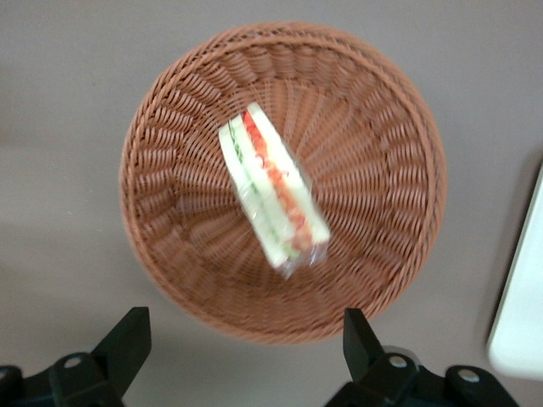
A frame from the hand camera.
Given the round reddish-brown basket located at (169, 255) and the sandwich, which one is farther from the end-effector's fingertips? round reddish-brown basket
From the camera's view, does the round reddish-brown basket located at (169, 255) sit to the right or to the left of the cream tray located at (522, 321)? left
If the robot picked up the cream tray located at (522, 321) and set it down at the sandwich, would the object move farther from the camera or closer to the camera? closer
Say whether the round reddish-brown basket located at (169, 255) appears up or down from the cream tray located at (522, 321) in the image. up
